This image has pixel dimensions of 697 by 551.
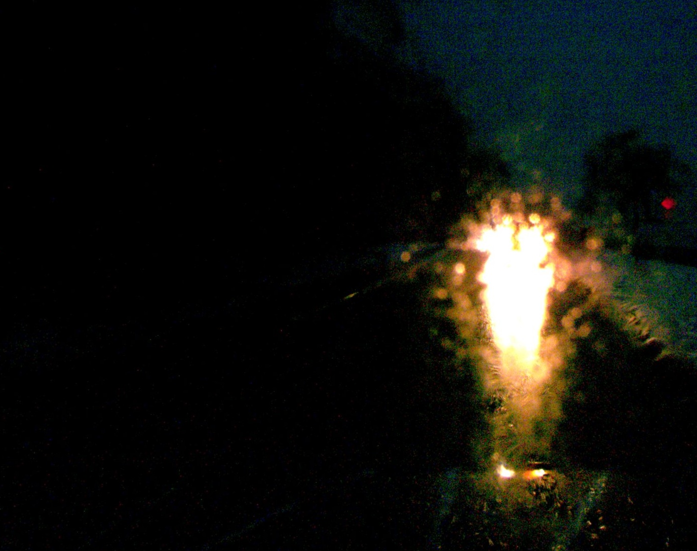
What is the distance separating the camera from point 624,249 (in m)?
22.3

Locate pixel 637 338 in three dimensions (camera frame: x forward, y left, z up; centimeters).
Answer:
(566, -394, -90)

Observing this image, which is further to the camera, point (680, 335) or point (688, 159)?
point (688, 159)

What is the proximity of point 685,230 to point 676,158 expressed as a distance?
44.1 feet

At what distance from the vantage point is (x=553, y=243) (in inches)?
1134

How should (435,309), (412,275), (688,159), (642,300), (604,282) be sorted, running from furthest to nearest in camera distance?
(688,159) → (412,275) → (604,282) → (435,309) → (642,300)

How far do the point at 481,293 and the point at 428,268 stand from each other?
6.75 metres

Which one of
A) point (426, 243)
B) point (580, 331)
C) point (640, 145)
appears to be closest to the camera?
point (580, 331)

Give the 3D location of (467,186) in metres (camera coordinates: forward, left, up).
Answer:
(50.49, -13.69, 10.08)

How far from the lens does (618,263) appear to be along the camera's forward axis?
13.4 metres

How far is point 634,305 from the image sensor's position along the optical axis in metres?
7.38

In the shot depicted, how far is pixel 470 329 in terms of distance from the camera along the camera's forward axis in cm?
746

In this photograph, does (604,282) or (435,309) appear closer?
(435,309)

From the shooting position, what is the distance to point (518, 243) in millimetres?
19066

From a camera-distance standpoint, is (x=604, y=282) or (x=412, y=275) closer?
(x=604, y=282)

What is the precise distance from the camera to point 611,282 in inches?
395

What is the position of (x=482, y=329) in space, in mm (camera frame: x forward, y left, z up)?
(7344, -2222, -903)

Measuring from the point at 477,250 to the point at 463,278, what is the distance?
41.9 ft

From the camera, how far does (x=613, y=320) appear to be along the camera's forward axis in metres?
7.06

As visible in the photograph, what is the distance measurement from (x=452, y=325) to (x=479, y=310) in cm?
130

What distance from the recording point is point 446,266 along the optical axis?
18.2 metres

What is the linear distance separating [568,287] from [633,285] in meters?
1.73

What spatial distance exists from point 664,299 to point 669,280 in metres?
2.56
